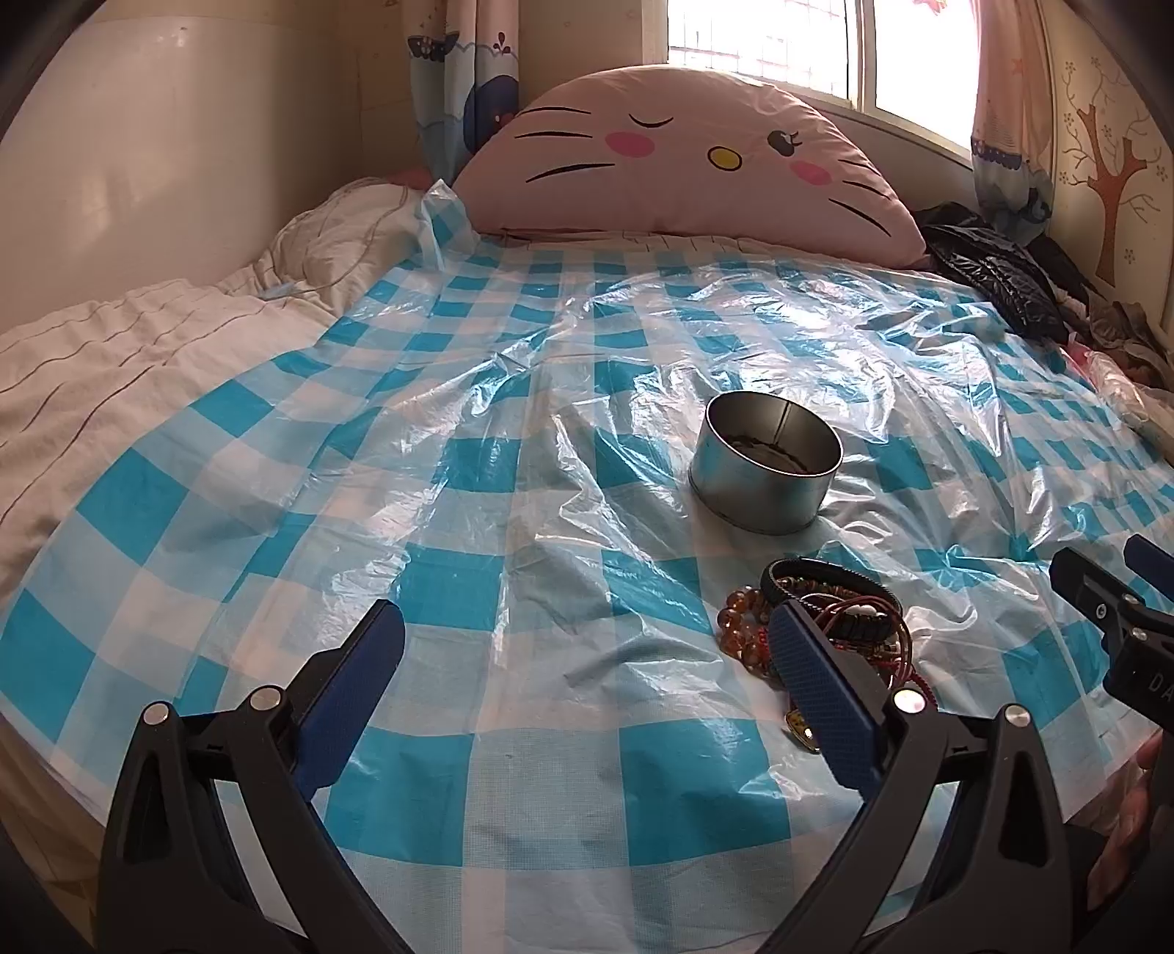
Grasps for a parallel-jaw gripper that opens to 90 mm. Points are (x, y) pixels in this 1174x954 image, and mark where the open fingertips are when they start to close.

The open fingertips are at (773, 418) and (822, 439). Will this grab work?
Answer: No

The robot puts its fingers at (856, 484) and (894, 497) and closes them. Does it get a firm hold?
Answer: No

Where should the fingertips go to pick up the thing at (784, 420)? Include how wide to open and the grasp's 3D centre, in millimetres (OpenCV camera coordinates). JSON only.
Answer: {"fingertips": [[812, 463], [850, 475]], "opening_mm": 29, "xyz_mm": [167, -6, 272]}

